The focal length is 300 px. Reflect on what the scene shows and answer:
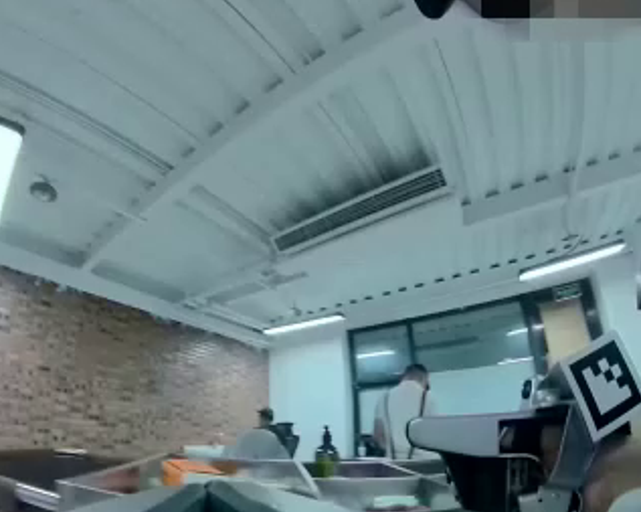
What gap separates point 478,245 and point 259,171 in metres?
2.920

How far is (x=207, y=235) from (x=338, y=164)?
1600 mm

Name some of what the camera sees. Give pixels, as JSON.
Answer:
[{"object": "cart", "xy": [37, 472]}]

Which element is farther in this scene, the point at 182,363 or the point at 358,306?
the point at 358,306

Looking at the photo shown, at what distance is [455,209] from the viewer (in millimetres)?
2689

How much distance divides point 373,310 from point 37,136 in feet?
17.044

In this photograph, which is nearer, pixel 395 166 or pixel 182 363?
pixel 395 166

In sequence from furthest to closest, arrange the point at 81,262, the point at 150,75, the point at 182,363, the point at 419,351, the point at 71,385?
the point at 419,351, the point at 182,363, the point at 81,262, the point at 71,385, the point at 150,75

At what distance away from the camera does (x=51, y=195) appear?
189.5cm

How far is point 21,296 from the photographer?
2.530 metres

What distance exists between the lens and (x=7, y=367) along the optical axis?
2.059 metres

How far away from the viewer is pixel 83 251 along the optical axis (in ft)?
10.476

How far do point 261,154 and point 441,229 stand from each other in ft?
5.756

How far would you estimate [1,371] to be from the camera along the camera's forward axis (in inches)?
77.85

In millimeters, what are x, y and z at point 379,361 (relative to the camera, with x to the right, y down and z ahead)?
(1065, 1747, 5227)

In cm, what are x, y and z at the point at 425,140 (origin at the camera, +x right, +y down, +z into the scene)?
(88.9, -95.1, 265.7)

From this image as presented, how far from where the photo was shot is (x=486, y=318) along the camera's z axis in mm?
4902

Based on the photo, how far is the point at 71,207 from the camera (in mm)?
2570
